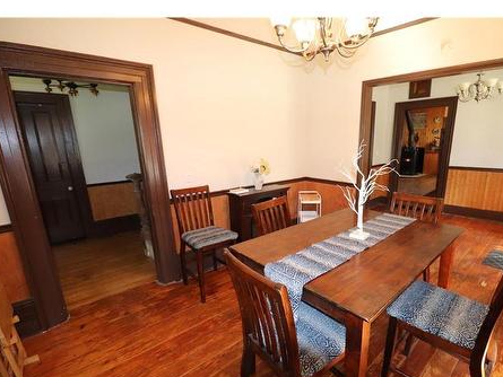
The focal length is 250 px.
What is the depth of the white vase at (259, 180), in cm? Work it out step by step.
Edges: (258, 172), (258, 189)
True span ≈ 20.2 cm
Span in the image = 189 − 172 = 17 px
Depth = focal length × true span / span in the image = 250 × 20.2 / 17 = 297.1 cm
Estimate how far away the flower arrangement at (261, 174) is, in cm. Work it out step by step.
Edges: (267, 161), (254, 188)
True span ≈ 35.2 cm
Span in the image = √((267 − 254)² + (188 − 161)²) = 30 px
Depth = focal length × true span / span in the image = 250 × 35.2 / 30 = 293.3 cm
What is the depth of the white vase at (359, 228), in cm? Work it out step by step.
Edges: (363, 205), (352, 238)
True span ≈ 22.4 cm
Span in the image = √((363 − 352)² + (238 − 205)²) = 35 px
Depth = focal length × true span / span in the image = 250 × 22.4 / 35 = 160.0 cm
